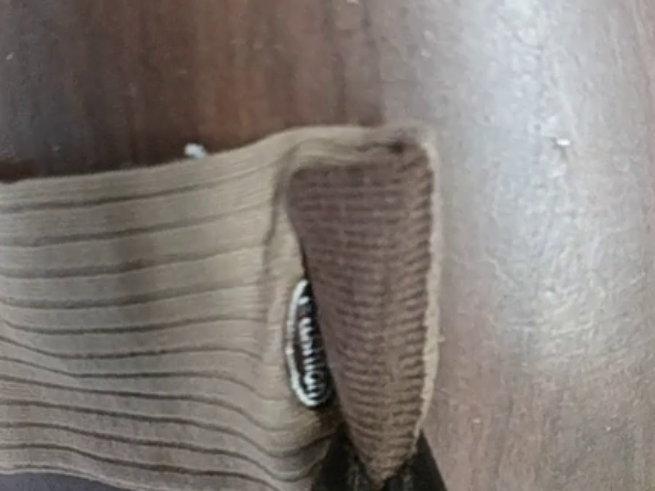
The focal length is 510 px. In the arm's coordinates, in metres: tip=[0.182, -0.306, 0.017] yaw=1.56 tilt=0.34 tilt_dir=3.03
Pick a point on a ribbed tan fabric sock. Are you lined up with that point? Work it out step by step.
Ribbed tan fabric sock: pixel (77, 325)
Going straight down, the gripper lands at: (378, 446)
Gap right in the image: about -0.064 m
Gap up in the image: about 0.021 m
Image right, in the arm's axes = (cos(yaw), sin(yaw)) = (cos(1.56), sin(1.56)) = (0.011, 1.000)
Image up, in the arm's axes = (-sin(yaw), cos(yaw)) = (-1.000, 0.011)
Move = gap right * image right + gap up * image up = -0.064 * (0.011, 1.000) + 0.021 * (-1.000, 0.011) = (-0.022, -0.064) m
New position = tip + move = (0.182, -0.306) + (-0.022, -0.064) = (0.160, -0.370) m
Distance to move = sqrt((-0.022)^2 + (-0.064)^2) = 0.068 m
Lined up (within 0.02 m)? 0.068 >= 0.02, so no
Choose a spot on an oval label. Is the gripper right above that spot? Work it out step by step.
Oval label: pixel (310, 378)
Going straight down, the gripper lands at: (378, 446)
Gap right in the image: about -0.013 m
Gap up in the image: about 0.014 m
Image right, in the arm's axes = (cos(yaw), sin(yaw)) = (cos(1.56), sin(1.56)) = (0.011, 1.000)
Image up, in the arm's axes = (-sin(yaw), cos(yaw)) = (-1.000, 0.011)
Move = gap right * image right + gap up * image up = -0.013 * (0.011, 1.000) + 0.014 * (-1.000, 0.011) = (-0.014, -0.013) m
New position = tip + move = (0.182, -0.306) + (-0.014, -0.013) = (0.168, -0.319) m
Distance to move = sqrt((-0.014)^2 + (-0.013)^2) = 0.019 m
Lined up (within 0.02 m)? 0.019 < 0.02, so yes
